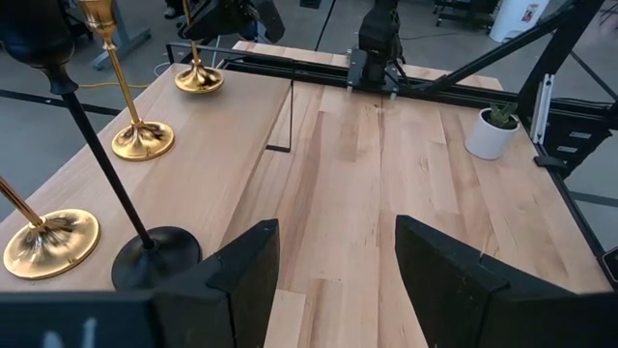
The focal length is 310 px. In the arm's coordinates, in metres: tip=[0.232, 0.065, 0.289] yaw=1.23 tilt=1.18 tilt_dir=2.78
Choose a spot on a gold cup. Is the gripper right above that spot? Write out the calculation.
Gold cup: pixel (54, 242)
Going straight down, the gripper lands: below the picture
Offset right in the picture: about -0.222 m
Offset up in the picture: about 0.088 m
Picture right, in the arm's axes = (cos(yaw), sin(yaw)) = (cos(1.23), sin(1.23)) = (0.334, 0.942)
Picture up, in the arm's axes = (-sin(yaw), cos(yaw)) = (-0.942, 0.334)
Move = offset right * picture right + offset up * picture up = -0.222 * (0.334, 0.942) + 0.088 * (-0.942, 0.334) = (-0.157, -0.180) m
Goal = tip + move = (0.232, 0.065) + (-0.157, -0.180) = (0.075, -0.115) m
Length of the move = sqrt((-0.157)^2 + (-0.180)^2) = 0.239 m
Lined up (within 0.02 m)? 0.239 >= 0.02, so no
